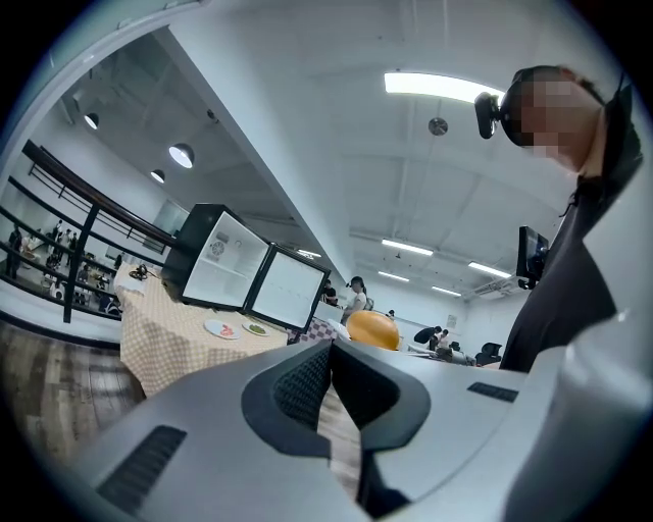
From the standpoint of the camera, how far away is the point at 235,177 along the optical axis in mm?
3075

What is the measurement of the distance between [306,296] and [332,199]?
279.2 cm

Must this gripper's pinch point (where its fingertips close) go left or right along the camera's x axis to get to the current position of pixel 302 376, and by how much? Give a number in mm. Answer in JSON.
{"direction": "left", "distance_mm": 23}

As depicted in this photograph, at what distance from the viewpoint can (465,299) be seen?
5501 millimetres

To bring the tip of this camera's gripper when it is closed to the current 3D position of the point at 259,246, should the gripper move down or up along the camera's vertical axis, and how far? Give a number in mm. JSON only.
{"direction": "up", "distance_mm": 161}

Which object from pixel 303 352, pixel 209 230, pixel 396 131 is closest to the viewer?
pixel 303 352

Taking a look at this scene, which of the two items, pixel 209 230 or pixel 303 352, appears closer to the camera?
pixel 303 352

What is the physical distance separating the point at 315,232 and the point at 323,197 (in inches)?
29.12

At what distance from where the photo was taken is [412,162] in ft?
7.54

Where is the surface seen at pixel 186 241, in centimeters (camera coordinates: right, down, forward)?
(-71.5, -10.8, 60.5)

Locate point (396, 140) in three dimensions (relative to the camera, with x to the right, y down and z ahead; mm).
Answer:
(1124, -2052, 2052)

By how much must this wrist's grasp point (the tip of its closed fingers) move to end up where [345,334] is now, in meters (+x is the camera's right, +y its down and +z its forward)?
(0.021, 0.076, 0.150)

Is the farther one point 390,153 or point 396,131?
point 390,153

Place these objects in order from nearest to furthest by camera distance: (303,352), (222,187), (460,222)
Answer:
1. (303,352)
2. (460,222)
3. (222,187)

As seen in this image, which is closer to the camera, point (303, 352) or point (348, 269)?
point (303, 352)

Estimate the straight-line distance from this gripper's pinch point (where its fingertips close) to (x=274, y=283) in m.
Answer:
0.89

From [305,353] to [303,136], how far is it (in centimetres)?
264.1

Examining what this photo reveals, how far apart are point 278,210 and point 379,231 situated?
3.06 meters

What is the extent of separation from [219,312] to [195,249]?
35.2cm

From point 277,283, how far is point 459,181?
3.43 meters

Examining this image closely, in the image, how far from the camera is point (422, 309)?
5.77 meters

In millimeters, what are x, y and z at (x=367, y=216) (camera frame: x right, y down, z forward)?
(1086, -1292, 4149)

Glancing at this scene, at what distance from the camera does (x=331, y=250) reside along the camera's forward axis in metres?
4.08

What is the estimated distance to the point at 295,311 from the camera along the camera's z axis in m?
0.94

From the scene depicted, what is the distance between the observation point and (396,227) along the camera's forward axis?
411.9 centimetres

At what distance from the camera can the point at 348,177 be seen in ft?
10.43

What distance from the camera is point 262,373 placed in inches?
2.38
